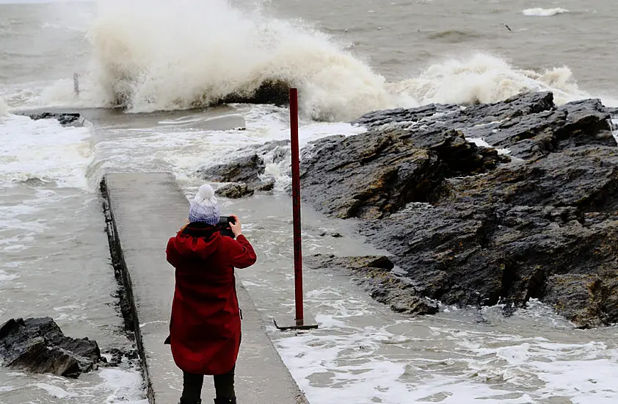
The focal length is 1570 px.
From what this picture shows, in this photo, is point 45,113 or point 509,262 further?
point 45,113

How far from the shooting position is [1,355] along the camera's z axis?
1149cm

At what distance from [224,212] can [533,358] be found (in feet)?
29.9

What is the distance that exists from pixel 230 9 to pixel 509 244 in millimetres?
37830

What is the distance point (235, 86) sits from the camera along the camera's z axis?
40.6m

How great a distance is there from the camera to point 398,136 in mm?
22266

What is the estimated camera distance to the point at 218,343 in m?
7.54

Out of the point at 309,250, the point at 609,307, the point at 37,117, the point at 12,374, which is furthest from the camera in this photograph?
the point at 37,117

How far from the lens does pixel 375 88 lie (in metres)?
40.0

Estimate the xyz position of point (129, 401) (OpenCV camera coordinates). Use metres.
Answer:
(-1.15, 1.28, 10.11)

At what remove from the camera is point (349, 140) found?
23.5 metres

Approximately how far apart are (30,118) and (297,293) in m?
24.8

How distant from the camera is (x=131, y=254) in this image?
14703mm

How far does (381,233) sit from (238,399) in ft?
28.1

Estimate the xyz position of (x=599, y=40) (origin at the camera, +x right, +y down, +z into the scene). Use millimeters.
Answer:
(11770, -6562, 63719)

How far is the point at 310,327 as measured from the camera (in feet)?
41.5

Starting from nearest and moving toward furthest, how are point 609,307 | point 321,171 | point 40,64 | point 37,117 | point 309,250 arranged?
1. point 609,307
2. point 309,250
3. point 321,171
4. point 37,117
5. point 40,64

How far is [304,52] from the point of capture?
4222cm

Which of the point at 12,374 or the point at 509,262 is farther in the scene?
the point at 509,262

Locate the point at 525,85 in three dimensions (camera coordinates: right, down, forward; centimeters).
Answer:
(554, -298, 4031)

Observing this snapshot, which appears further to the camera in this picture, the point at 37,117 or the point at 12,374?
the point at 37,117

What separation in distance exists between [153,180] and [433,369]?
34.0ft

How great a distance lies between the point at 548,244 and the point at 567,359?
3352mm
